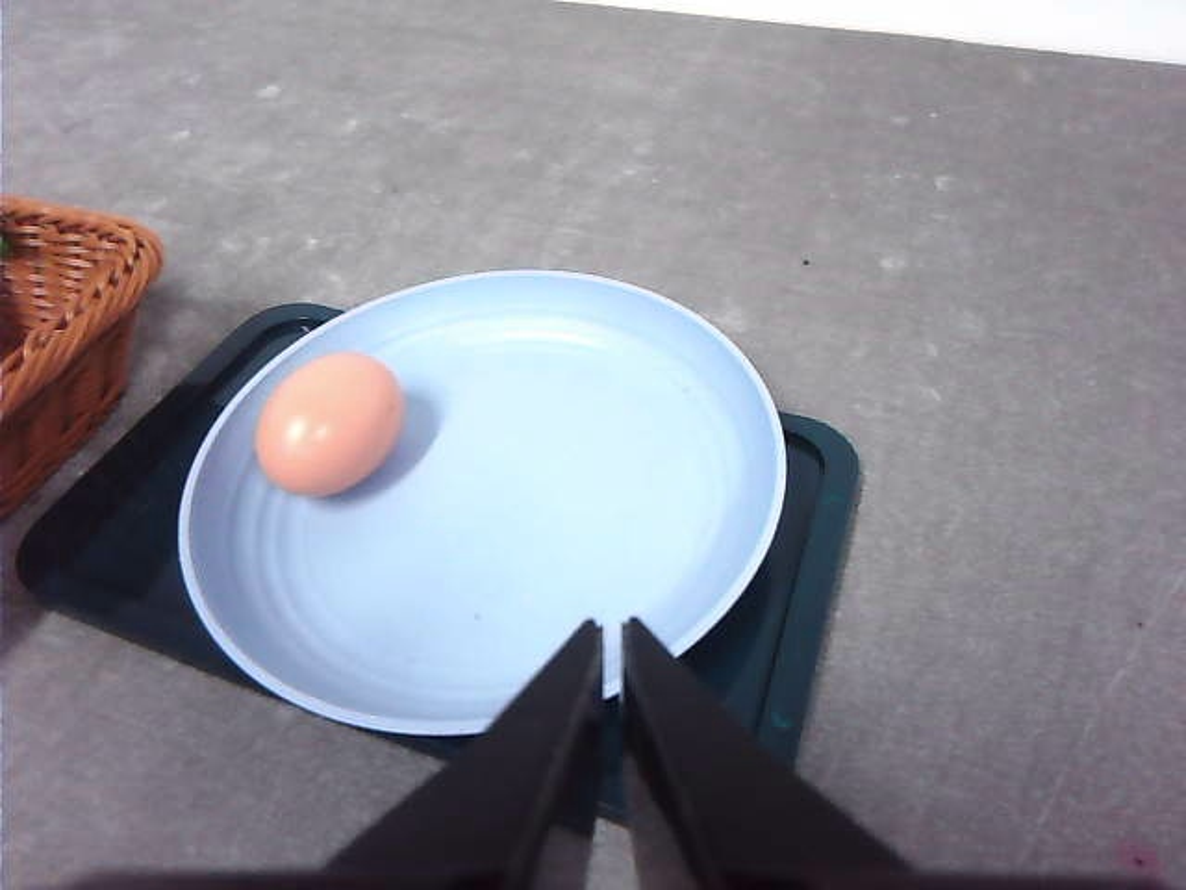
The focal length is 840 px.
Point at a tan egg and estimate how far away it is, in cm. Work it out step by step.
Pixel: (330, 421)
Edge pixels: (273, 481), (386, 368)
Apparent size = sqrt((386 - 273)^2 + (481 - 368)^2) = 160 px
True size ≈ 5.6 cm
Depth = focal length * true size / apparent size = 840 * 5.6 / 160 = 29.4 cm
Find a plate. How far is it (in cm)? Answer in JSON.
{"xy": [586, 464], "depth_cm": 30.5}
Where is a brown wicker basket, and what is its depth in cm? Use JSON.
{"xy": [56, 360], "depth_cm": 28.0}
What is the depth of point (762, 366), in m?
0.354
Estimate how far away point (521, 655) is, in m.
0.255
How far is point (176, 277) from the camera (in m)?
0.408
